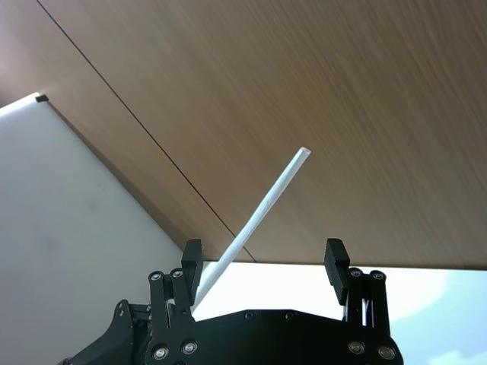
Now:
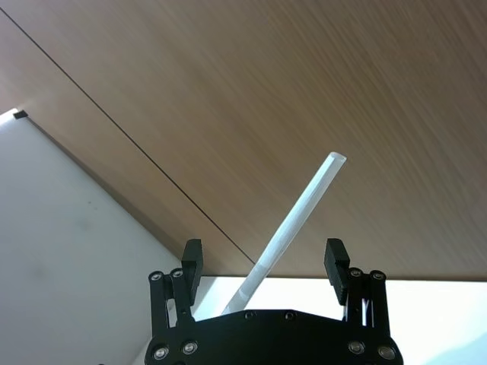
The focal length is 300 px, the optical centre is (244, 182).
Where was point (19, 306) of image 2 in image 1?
[29, 272]
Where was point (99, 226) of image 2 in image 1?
[105, 207]
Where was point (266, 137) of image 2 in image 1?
[264, 136]
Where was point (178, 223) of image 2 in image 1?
[179, 208]
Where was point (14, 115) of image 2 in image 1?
[36, 98]
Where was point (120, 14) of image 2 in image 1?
[150, 23]
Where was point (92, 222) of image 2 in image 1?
[99, 202]
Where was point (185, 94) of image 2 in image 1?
[198, 94]
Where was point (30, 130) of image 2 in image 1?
[49, 113]
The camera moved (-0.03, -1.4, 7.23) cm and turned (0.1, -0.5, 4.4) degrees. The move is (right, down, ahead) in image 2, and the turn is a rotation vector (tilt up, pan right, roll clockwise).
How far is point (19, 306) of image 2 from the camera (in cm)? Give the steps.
Same point in image 1: (29, 272)
Lens distortion: small
Corrected for the turn = (29, 272) rotated by (-0.1, 0.5, -4.4) degrees = (40, 288)
Parallax in x = 40 - 19 = 21 px
Pixels from centre = 40 - 244 = -204 px
Depth = (focal length * move right - pixels from centre * move ahead) / parallax = (300 * (-0.03) - (-204) * 7.23) / 21 = (-9 - (-1474.92)) / 21 = 1465.92 / 21 = 69.8 cm
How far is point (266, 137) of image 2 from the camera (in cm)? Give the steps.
Same point in image 1: (264, 136)
Lens distortion: small
Corrected for the turn = (264, 136) rotated by (-0.1, 0.5, -4.4) degrees = (263, 135)
Parallax in x = 263 - 266 = -3 px, too small to triangulate
Depth: about 37.5 cm
